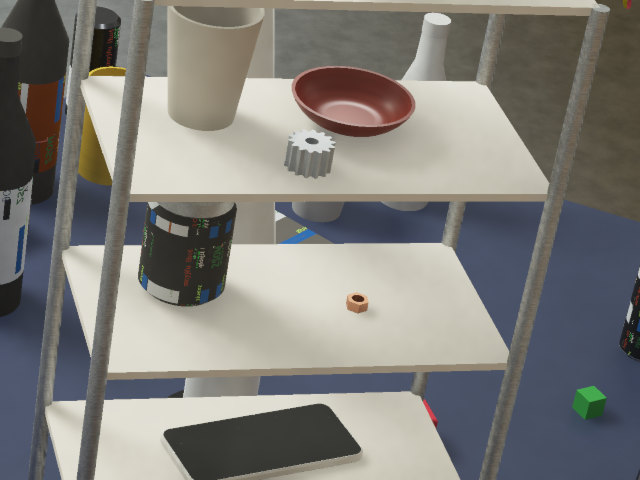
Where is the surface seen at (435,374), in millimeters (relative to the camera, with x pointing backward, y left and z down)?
(-2313, -118, 138)

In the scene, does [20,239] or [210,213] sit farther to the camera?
[20,239]

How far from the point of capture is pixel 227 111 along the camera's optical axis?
1692 millimetres

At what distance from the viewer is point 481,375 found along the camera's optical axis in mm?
2324

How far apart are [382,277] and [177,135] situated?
10.07 inches

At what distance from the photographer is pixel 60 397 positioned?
218.1cm

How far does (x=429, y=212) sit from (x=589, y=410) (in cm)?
40.1

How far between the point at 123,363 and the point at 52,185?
2.709 ft

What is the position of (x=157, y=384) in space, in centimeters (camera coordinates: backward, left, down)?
(-222.4, 16.0, 14.2)

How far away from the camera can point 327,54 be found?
16.093 ft

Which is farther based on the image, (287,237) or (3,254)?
(287,237)

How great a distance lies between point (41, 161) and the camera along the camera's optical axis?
2.451 meters

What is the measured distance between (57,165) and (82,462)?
34.93 inches

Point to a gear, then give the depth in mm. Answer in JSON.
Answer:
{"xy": [309, 153], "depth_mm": 1646}

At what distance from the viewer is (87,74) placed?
1.734 meters

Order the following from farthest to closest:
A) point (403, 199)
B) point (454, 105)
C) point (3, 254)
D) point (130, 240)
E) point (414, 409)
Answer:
1. point (130, 240)
2. point (3, 254)
3. point (414, 409)
4. point (454, 105)
5. point (403, 199)

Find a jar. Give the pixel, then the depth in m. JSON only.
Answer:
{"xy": [186, 250], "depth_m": 1.736}

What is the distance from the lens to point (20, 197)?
2217 millimetres

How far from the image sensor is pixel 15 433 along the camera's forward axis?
2.122 metres
